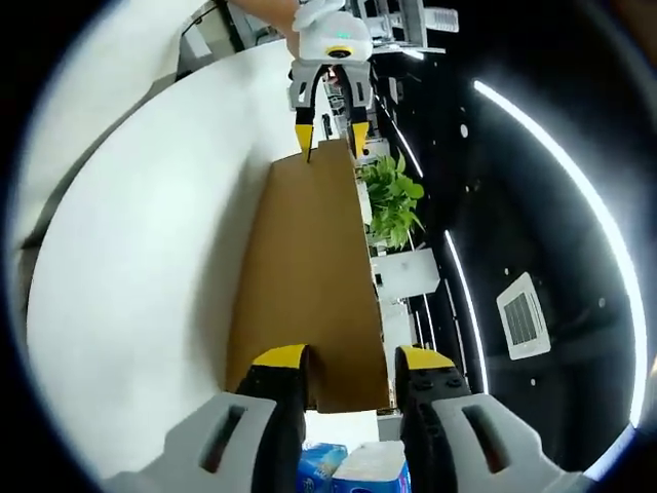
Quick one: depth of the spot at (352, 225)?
About 16.1 cm

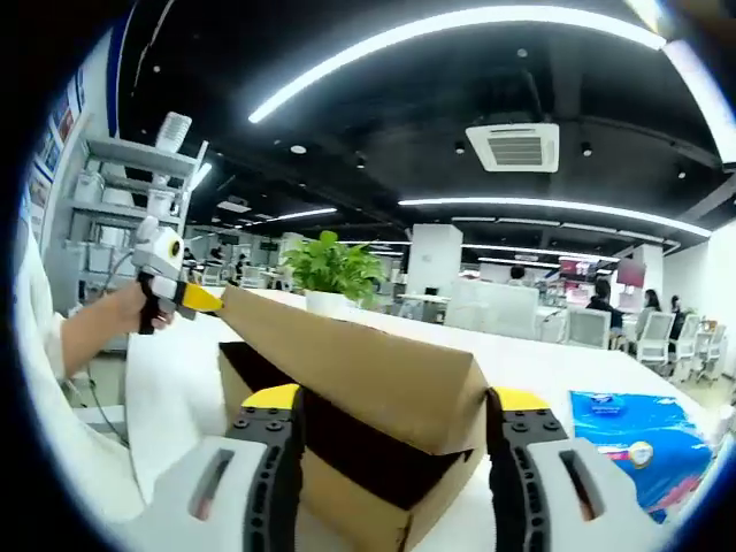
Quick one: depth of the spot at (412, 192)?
About 399.2 cm

